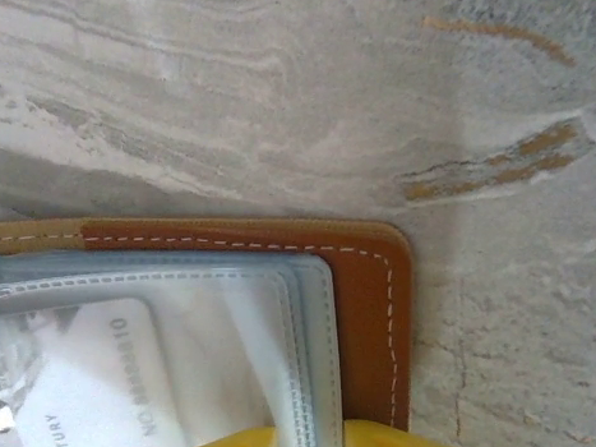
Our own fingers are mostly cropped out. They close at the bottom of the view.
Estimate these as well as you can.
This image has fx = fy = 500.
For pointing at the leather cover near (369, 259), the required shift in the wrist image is up.
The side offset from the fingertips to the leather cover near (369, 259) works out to 0.3 inches to the right.
